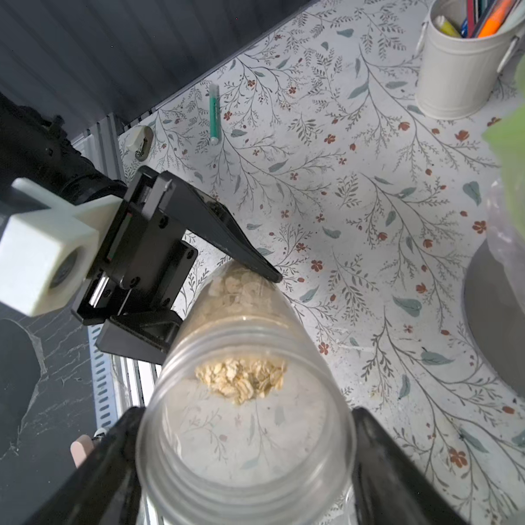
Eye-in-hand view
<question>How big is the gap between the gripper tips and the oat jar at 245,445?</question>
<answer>0.7 centimetres</answer>
